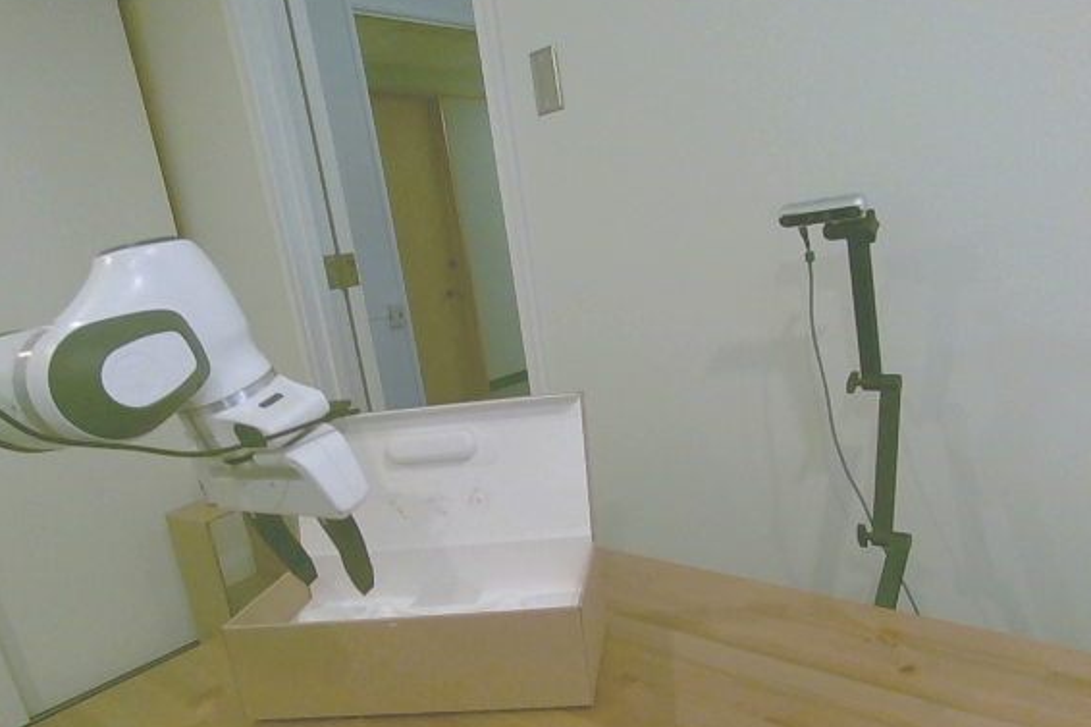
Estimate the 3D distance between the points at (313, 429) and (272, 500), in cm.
9.9
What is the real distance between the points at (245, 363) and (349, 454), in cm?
11.2
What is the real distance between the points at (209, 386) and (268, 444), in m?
0.068
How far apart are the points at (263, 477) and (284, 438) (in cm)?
8.4
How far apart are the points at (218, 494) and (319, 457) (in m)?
0.179
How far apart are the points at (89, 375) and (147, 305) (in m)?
0.072
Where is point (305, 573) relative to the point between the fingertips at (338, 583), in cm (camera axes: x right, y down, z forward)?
-3.8, -0.6, 1.6
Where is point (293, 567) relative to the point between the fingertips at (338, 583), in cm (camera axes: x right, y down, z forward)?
-4.6, -1.4, 0.6
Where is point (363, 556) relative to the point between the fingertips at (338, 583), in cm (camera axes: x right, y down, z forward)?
3.6, -3.3, -3.9
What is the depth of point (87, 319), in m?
0.530
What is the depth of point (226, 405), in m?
0.620
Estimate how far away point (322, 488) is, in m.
0.623
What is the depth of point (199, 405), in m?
0.618
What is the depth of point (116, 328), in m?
0.531
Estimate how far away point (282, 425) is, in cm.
60.5
